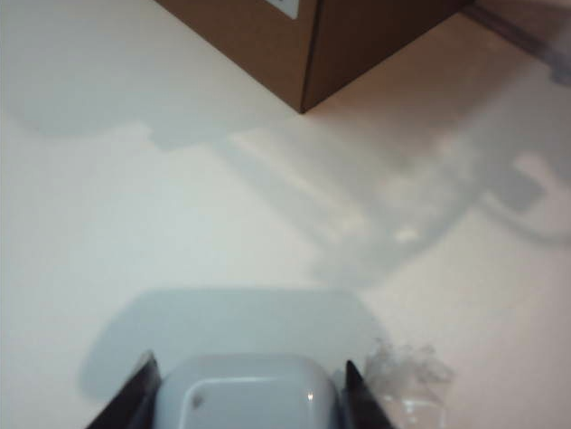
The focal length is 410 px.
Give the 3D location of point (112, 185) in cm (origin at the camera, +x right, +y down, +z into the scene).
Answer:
(-5.7, -0.9, 13.7)

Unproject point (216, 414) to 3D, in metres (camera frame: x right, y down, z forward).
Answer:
(-0.015, 0.042, 0.087)

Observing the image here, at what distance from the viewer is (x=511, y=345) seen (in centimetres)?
12.5

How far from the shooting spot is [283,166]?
0.492 feet

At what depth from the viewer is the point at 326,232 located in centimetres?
13.8

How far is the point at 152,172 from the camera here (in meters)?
0.14

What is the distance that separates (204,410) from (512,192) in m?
0.13

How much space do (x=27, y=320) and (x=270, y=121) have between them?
4.04 inches

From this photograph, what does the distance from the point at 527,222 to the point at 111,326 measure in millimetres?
143

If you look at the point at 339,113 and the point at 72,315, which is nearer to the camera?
the point at 72,315

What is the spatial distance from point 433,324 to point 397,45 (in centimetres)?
12.8

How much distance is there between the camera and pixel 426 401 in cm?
11.5

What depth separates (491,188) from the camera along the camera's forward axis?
6.13 inches

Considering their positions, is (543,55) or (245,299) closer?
(245,299)

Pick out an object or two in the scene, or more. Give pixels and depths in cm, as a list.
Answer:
- table [157,223]: 13.2 cm
- earphone case [246,394]: 8.9 cm

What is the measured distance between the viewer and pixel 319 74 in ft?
0.51

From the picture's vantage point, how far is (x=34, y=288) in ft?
0.39

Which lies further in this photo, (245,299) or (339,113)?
(339,113)
